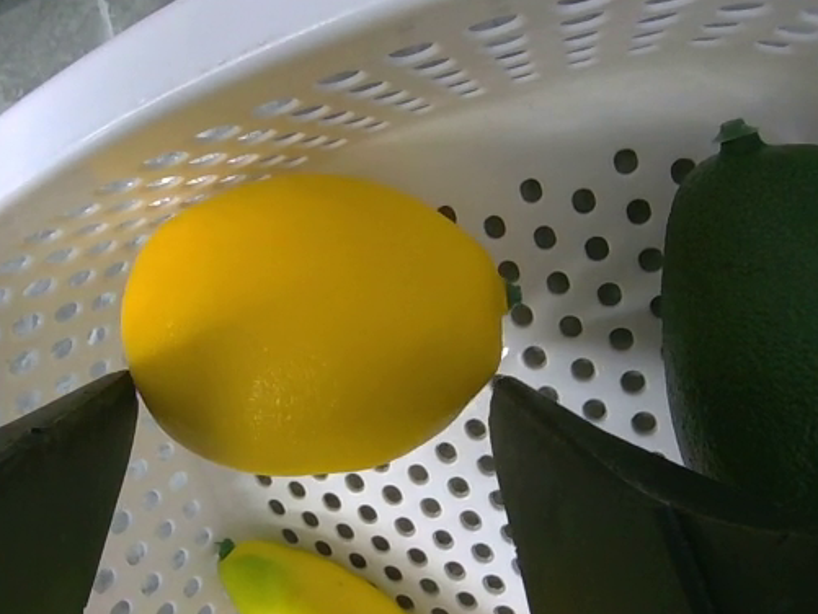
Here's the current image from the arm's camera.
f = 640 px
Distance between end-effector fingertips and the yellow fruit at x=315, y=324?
Roughly 2.4 cm.
